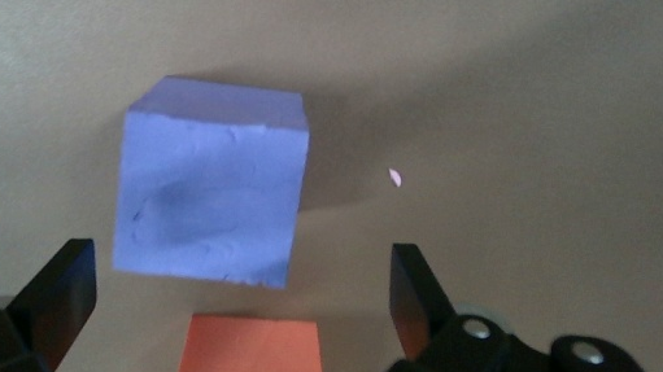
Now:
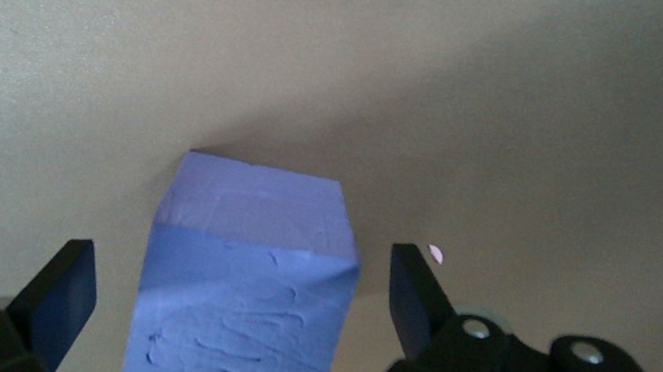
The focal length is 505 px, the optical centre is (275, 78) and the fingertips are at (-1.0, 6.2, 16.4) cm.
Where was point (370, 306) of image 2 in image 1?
[331, 216]
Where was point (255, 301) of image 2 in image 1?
[221, 177]
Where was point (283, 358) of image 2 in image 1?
[251, 228]
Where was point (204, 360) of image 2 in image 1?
[183, 235]
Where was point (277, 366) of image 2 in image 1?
[246, 235]
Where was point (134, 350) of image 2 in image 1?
[121, 231]
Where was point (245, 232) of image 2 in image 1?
[207, 116]
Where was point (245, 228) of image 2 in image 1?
[208, 114]
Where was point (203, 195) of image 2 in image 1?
[173, 98]
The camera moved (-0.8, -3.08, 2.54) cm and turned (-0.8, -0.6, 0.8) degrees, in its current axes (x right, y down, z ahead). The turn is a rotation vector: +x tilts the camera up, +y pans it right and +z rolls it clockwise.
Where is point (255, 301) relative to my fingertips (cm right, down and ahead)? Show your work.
Same point in image 1: (221, 177)
Lens distortion: small
Corrected for the turn = (221, 177) rotated by (0.8, 0.6, -0.8) degrees = (228, 170)
Shift in y = 170 − 301 = -131 px
Pixels from centre = 170 − 78 = 92 px
Depth = (focal length × move down − pixels from centre × move ahead) ÷ shift = (505 × (-3.08) − 92 × 2.54) ÷ (-131) = (-1555.4 − 233.68) ÷ (-131) = -1789.08 ÷ (-131) = 13.7 cm
Right of the camera = (x − centre x) × depth ÷ focal length = (255 − 275) × 13.7 ÷ 505 = -0.5 cm
Down from the camera = (y − centre y) × depth ÷ focal length = (301 − 78) × 13.7 ÷ 505 = 6.0 cm
Offset = (right, down, depth) − fingertips = (-0.5, 6.0, 13.7) − (-1.0, 6.2, 16.4) = (0.5, -0.2, -2.7) cm
Would the fingertips close on that exact spot? maybe
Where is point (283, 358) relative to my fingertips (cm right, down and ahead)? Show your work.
Same point in image 1: (251, 228)
Lens distortion: small
Corrected for the turn = (251, 228) rotated by (0.8, 0.6, -0.8) degrees = (258, 221)
Shift in y = 221 − 358 = -137 px
Pixels from centre = 221 − 78 = 143 px
Depth = (focal length × move down − pixels from centre × move ahead) ÷ shift = (505 × (-3.08) − 143 × 2.54) ÷ (-137) = (-1555.4 − 363.22) ÷ (-137) = -1918.62 ÷ (-137) = 14.0 cm
Right of the camera = (x − centre x) × depth ÷ focal length = (283 − 275) × 14.0 ÷ 505 = 0.2 cm
Down from the camera = (y − centre y) × depth ÷ focal length = (358 − 78) × 14.0 ÷ 505 = 7.8 cm
Offset = (right, down, depth) − fingertips = (0.2, 7.8, 14.0) − (-1.0, 6.2, 16.4) = (1.2, 1.6, -2.4) cm
Would the fingertips close on that exact spot? maybe
